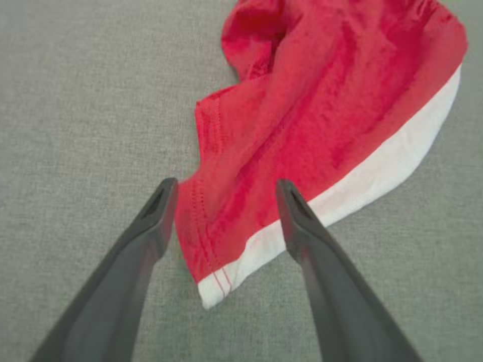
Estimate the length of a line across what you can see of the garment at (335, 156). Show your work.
Physical size ≈ 15.7 cm
Edge pixels: (197, 129), (411, 172)
Size in the image = √((411 − 197)² + (172 − 129)²) = 218 px
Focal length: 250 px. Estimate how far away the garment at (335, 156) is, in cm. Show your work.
Depth = focal length × physical size ÷ size in the image = 250 × 15.7 ÷ 218 = 18.0 cm
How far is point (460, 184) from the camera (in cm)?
18.2
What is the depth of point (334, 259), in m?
0.068
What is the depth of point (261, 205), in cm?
15.9
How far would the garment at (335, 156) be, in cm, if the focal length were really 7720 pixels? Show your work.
Depth = focal length × physical size ÷ size in the image = 7720 × 15.7 ÷ 218 = 556.0 cm
